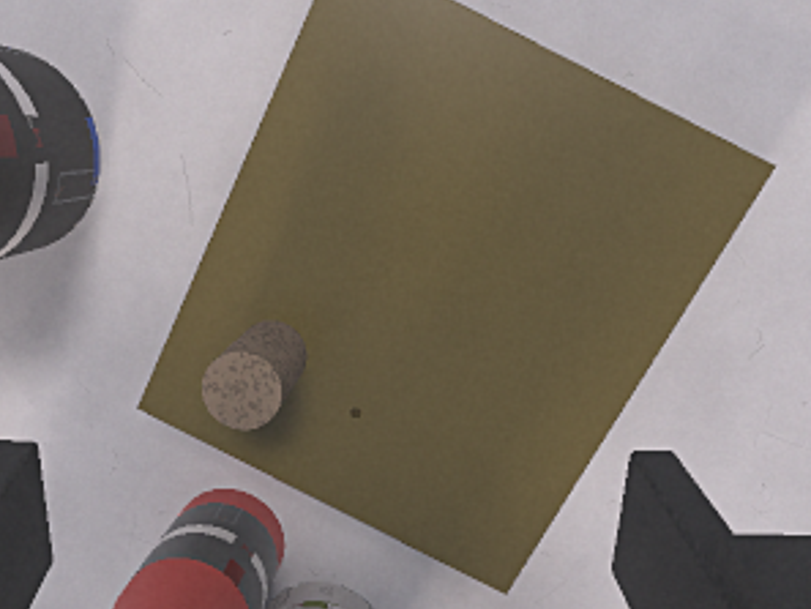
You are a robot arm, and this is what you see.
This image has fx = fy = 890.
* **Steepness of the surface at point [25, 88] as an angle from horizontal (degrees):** 90
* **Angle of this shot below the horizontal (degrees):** 79
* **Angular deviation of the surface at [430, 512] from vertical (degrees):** 90
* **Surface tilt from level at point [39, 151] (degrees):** 90
